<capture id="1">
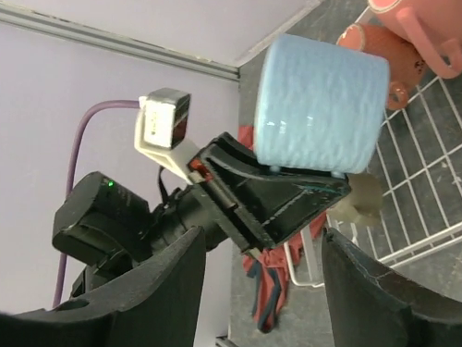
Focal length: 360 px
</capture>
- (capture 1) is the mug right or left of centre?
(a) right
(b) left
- (a) right
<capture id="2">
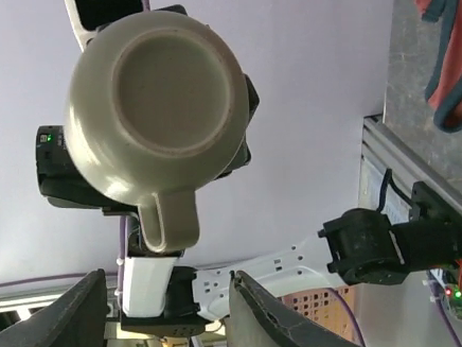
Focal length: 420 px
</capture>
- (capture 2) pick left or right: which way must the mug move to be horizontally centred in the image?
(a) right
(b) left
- (a) right
